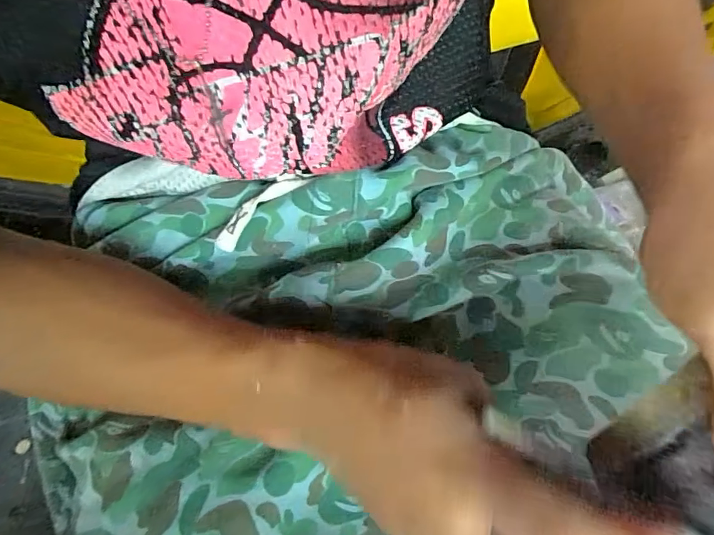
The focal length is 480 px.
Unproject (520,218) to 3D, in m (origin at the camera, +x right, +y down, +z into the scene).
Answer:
(0.110, -0.033, 0.319)

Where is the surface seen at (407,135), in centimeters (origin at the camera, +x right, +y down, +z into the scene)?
(3.0, -7.6, 27.7)

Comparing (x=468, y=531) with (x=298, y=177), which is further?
(x=298, y=177)

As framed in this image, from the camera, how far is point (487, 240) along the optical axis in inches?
12.38

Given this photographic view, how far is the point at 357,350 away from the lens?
21.7 centimetres

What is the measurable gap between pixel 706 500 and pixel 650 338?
0.124 meters

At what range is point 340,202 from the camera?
0.269 m

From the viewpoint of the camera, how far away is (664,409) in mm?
188

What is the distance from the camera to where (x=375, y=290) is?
0.282 m

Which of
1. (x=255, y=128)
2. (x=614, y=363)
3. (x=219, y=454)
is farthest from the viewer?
(x=614, y=363)

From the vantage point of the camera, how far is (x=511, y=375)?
0.949ft

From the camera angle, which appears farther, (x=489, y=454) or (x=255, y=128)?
(x=255, y=128)

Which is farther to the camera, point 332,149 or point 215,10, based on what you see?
point 332,149

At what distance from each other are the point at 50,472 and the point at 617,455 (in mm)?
345

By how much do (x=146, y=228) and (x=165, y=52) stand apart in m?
0.123

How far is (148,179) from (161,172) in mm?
10

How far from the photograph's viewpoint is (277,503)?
244mm

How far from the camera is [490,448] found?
7.19 inches

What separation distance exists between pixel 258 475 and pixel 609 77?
270mm

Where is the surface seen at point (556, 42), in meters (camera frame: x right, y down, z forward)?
(0.120, -0.135, 0.285)

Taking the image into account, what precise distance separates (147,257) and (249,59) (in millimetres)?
144

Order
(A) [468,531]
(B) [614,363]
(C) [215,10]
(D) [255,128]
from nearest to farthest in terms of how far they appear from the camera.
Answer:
(A) [468,531] < (C) [215,10] < (D) [255,128] < (B) [614,363]

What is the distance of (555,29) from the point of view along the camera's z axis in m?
0.285
